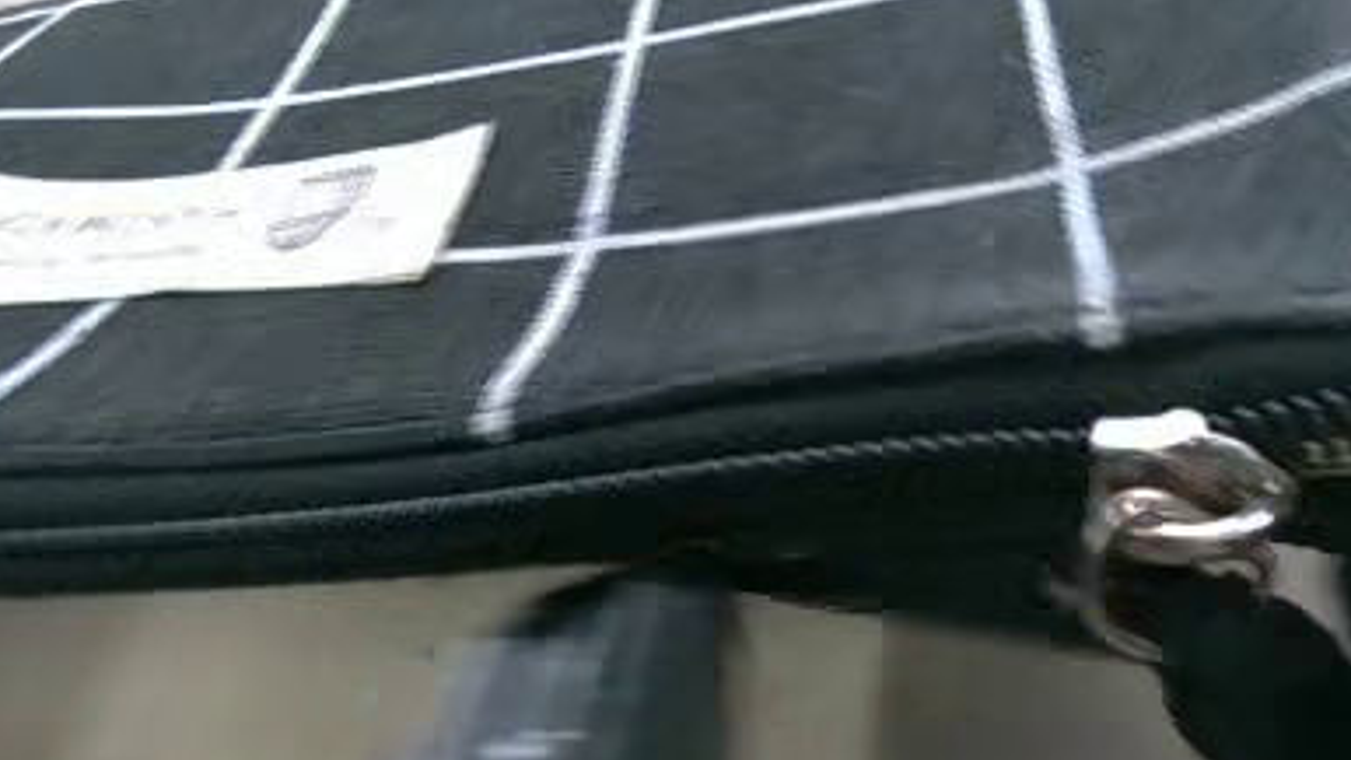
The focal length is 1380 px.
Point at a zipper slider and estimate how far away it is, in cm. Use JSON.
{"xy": [1188, 495], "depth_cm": 8.2}
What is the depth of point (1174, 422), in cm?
8.2
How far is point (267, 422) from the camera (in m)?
0.10
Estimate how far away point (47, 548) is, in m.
0.10
